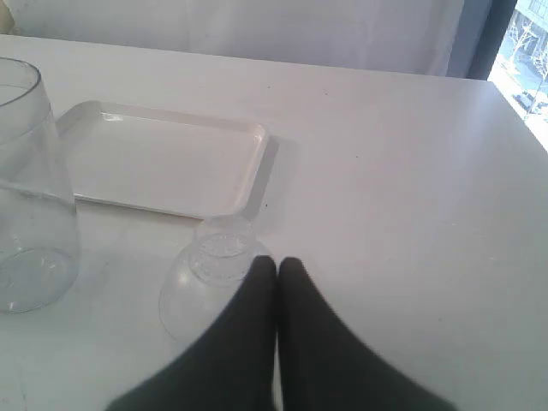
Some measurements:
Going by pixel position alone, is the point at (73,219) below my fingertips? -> no
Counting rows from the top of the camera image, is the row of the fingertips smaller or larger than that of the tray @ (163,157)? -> larger
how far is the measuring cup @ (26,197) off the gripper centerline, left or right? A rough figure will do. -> left by 0.15 meters
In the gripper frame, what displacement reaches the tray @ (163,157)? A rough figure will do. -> left by 0.12 meters, down by 0.06 meters and forward by 0.35 meters
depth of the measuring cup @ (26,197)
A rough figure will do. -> 0.26 meters
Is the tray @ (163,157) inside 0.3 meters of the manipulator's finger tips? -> no
